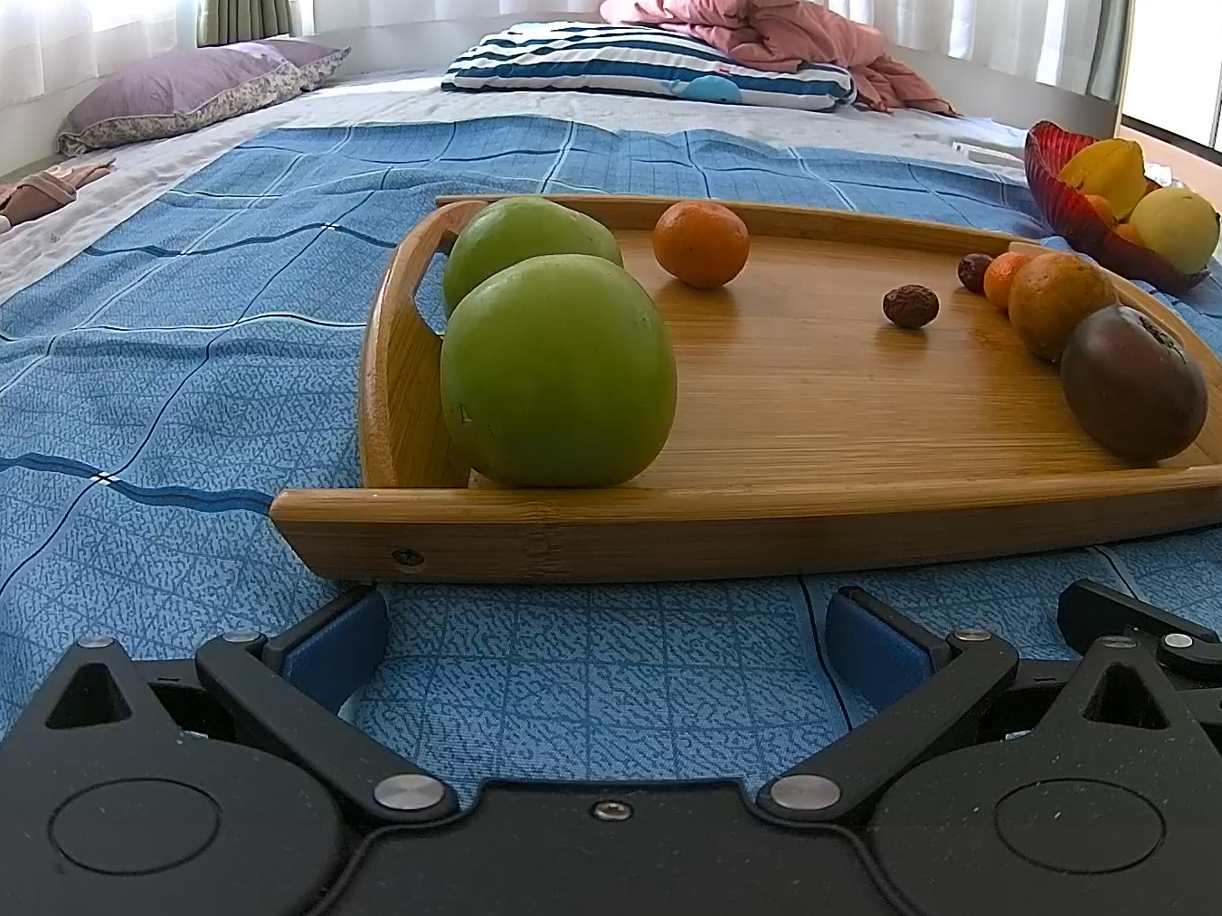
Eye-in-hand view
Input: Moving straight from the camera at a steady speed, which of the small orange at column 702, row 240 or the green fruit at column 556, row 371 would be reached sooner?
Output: the green fruit
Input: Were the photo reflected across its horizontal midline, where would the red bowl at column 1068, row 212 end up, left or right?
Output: right
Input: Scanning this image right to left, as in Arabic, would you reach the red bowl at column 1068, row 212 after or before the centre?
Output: before
